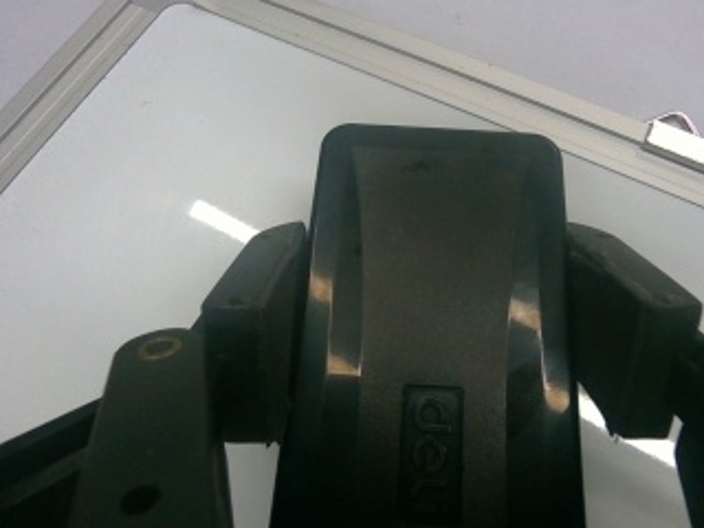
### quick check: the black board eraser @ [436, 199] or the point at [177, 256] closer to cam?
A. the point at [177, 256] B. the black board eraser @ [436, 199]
B

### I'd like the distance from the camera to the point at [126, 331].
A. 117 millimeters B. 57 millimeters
A

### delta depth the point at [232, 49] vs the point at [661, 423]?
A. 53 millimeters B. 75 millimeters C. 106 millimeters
B

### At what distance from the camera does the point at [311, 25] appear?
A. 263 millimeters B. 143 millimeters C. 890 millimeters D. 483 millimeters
B

